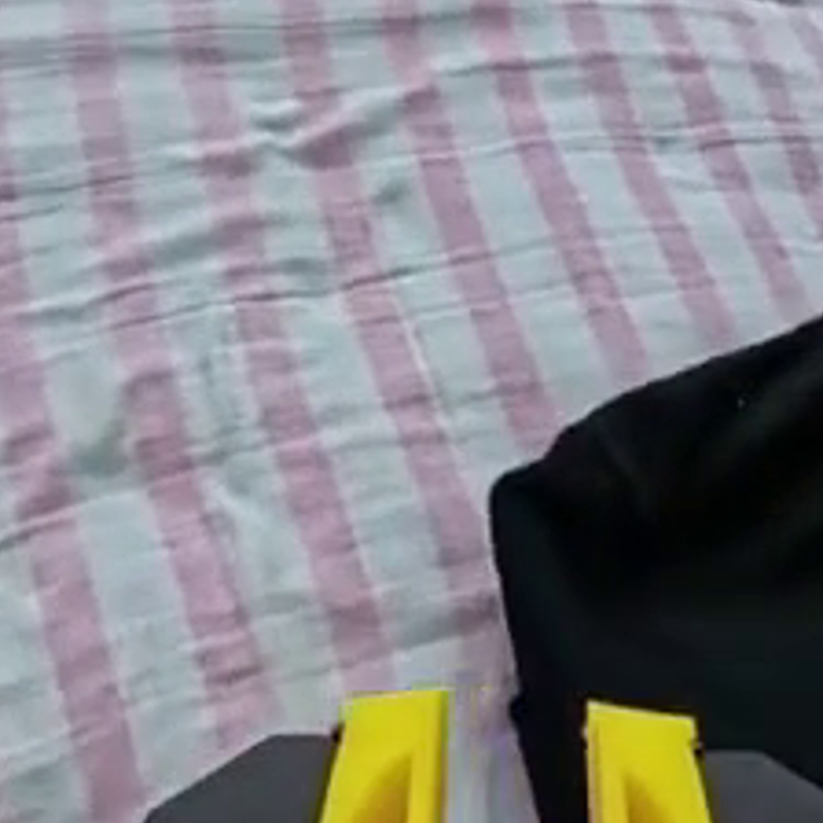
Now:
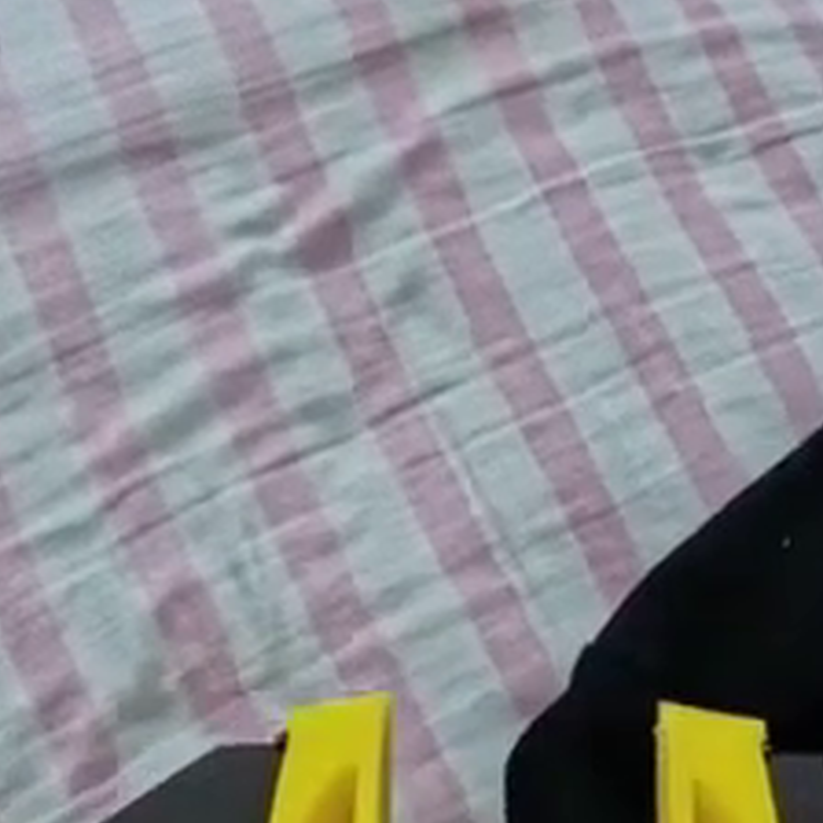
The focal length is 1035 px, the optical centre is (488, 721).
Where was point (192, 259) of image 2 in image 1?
[218, 136]
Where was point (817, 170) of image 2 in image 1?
[753, 171]
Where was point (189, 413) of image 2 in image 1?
[191, 244]
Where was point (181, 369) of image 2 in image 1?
[193, 211]
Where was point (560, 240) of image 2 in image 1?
[526, 181]
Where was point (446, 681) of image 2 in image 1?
[371, 488]
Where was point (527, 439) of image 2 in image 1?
[472, 320]
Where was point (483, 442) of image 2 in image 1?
[434, 316]
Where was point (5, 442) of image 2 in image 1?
[32, 236]
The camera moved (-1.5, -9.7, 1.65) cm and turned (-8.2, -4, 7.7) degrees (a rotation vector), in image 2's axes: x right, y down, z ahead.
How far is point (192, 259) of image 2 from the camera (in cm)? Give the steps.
In image 1: (218, 136)
Lens distortion: too large to triangulate
Estimated depth ≈ 27.1 cm
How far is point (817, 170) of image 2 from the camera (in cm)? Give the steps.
In image 1: (753, 171)
Lens distortion: too large to triangulate
Estimated depth ≈ 31.5 cm
